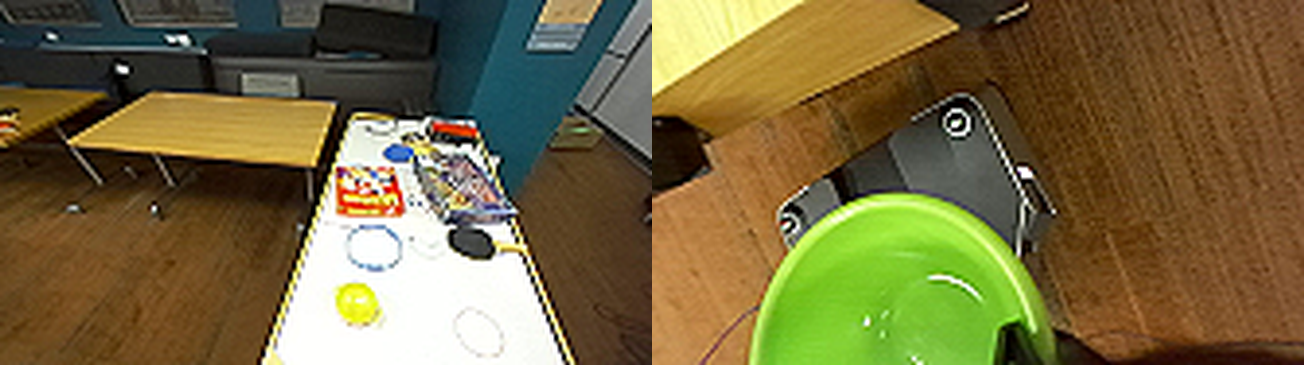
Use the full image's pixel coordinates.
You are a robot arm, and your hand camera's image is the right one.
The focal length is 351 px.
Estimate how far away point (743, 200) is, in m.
1.338
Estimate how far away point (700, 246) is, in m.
1.493
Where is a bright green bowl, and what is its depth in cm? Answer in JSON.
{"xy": [898, 285], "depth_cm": 17.8}
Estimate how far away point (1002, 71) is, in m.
0.910
